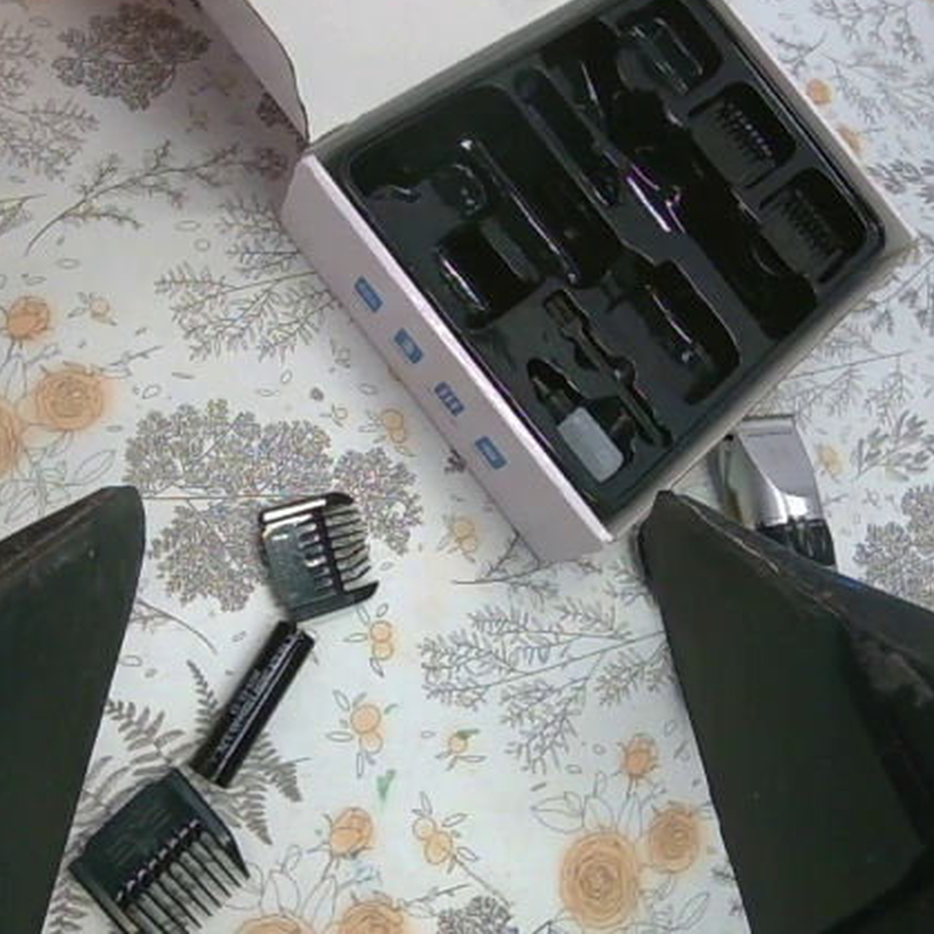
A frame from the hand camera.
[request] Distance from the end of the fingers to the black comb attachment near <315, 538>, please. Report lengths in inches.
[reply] about 9.1 inches
